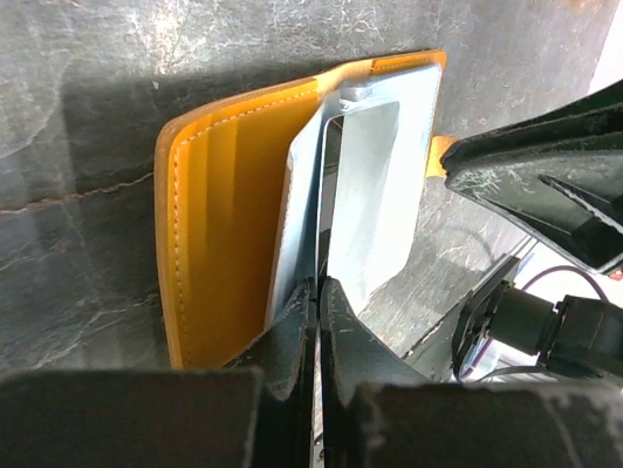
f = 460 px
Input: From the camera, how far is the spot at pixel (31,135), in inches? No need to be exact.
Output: 3 in or so.
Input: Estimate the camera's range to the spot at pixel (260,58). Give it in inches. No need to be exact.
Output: Maybe 5 in.
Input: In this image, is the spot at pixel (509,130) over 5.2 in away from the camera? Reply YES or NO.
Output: YES
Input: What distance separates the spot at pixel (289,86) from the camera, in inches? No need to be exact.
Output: It's 5 in away.
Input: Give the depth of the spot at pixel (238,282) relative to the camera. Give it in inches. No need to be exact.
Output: The camera is 5 in from the spot at pixel (238,282).
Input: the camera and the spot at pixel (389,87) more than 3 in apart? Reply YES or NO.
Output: YES
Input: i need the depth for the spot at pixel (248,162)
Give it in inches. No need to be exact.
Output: About 5 in.
